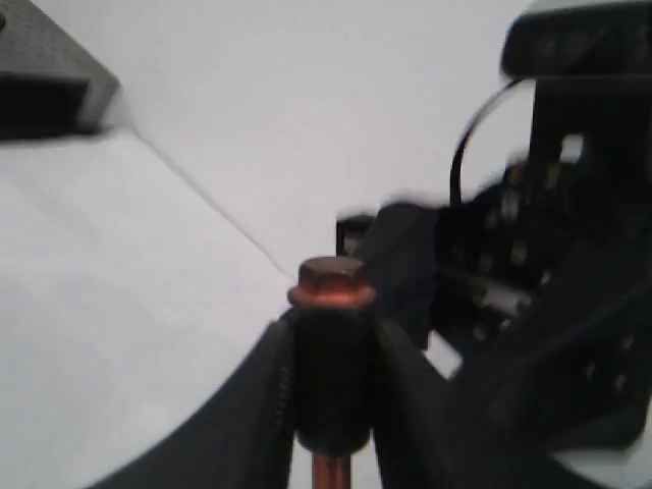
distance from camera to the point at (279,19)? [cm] 67.2
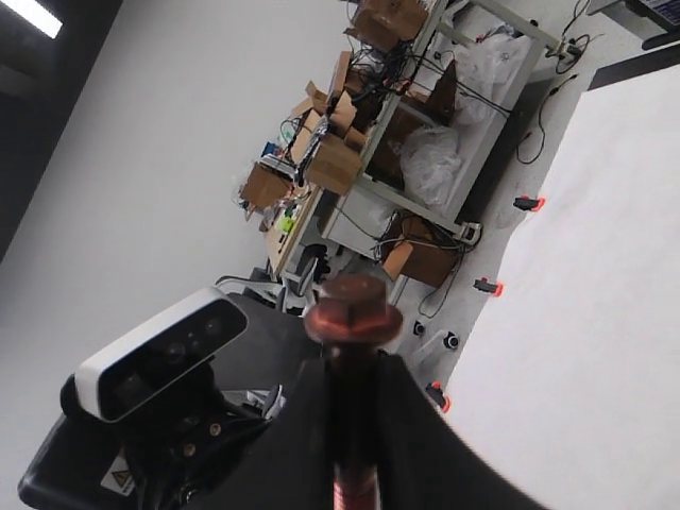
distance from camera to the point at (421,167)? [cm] 260.3
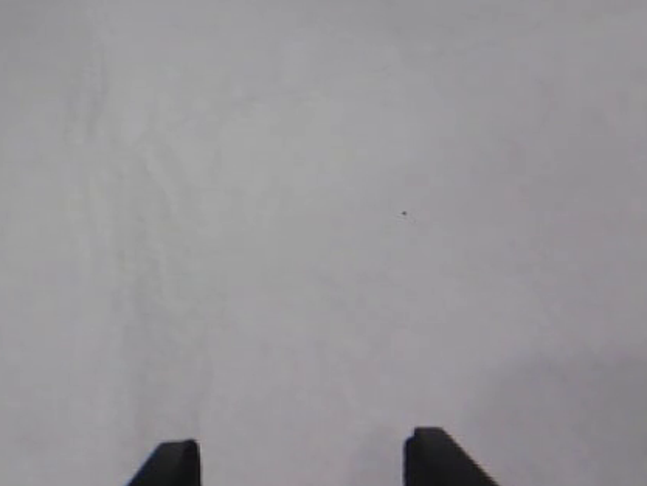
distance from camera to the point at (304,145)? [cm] 28.7
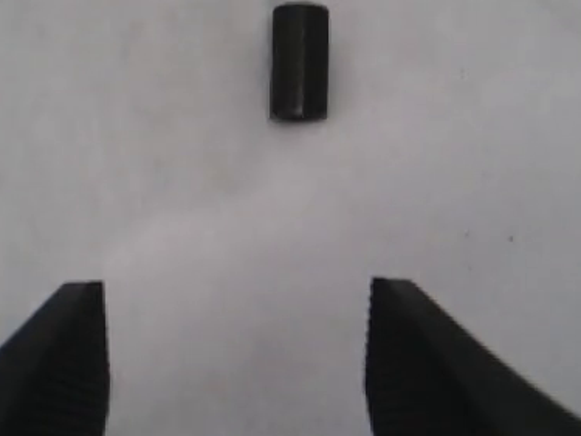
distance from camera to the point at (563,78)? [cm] 26.7
